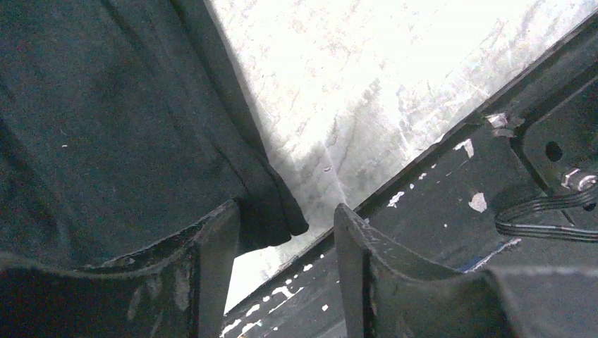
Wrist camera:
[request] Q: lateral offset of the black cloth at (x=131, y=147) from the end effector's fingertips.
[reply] 7.1 cm to the left
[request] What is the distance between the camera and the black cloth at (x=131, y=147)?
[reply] 14.0 cm
